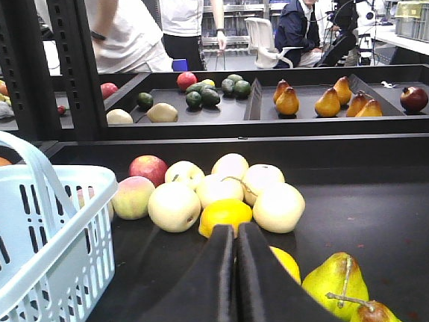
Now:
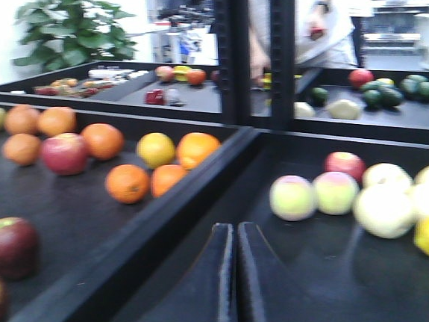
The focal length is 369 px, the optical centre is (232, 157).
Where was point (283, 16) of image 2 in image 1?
[65, 23]
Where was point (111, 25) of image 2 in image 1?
out of view
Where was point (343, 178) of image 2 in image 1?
[138, 181]
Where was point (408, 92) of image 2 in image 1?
[226, 90]
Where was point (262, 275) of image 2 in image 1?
on the gripper
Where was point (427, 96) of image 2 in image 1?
[242, 93]
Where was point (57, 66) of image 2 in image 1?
out of view
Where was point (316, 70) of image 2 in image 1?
[145, 75]
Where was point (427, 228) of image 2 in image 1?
[205, 216]
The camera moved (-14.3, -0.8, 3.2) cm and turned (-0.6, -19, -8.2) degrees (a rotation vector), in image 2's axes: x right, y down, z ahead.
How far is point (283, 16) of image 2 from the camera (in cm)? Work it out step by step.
Same point in image 1: (65, 23)
Lens distortion: small
Corrected for the turn = (65, 23) rotated by (0.6, 19, 8.2) degrees = (216, 17)
Shift in x = 216 − 283 = -67 px
Pixels from centre = 216 − 232 = -16 px
Depth = (focal length × move right − pixels from centre × move ahead) ÷ shift = (369 × (-14.3) − (-16) × 3.2) ÷ (-67) = (-5276.7 − (-51.2)) ÷ (-67) = -5225.5 ÷ (-67) = 78.0 cm
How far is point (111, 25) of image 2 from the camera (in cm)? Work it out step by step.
Same point in image 1: out of view, so can't triangulate
Depth ≈ 284.2 cm
